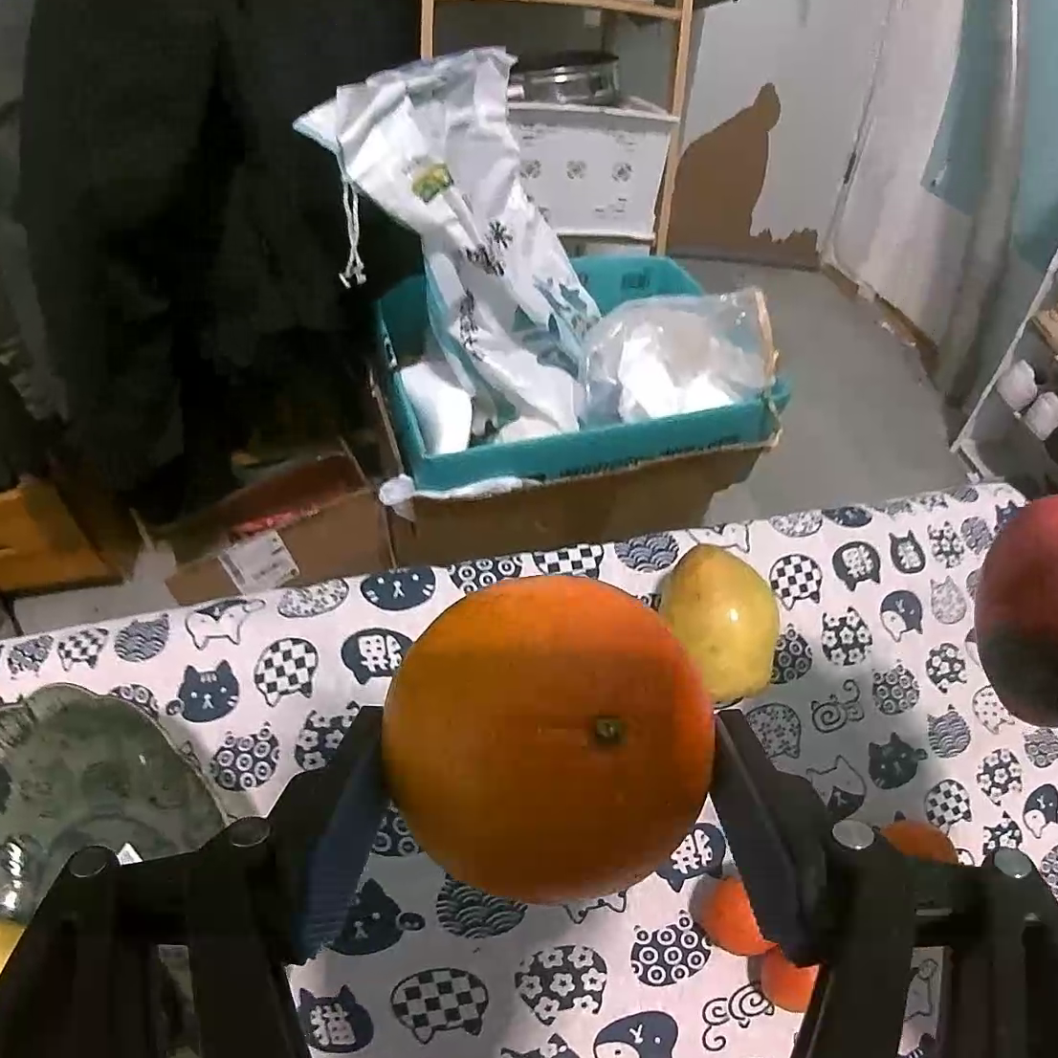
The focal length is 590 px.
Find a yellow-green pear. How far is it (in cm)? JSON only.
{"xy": [718, 621], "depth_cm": 27.6}
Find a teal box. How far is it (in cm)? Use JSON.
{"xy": [579, 463], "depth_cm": 47.0}
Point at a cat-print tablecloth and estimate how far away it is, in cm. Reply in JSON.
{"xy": [454, 999], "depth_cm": 19.7}
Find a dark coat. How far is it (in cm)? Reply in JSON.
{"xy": [167, 204], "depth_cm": 30.8}
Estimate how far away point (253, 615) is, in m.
0.296
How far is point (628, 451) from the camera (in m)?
0.478
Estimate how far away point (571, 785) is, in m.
0.087
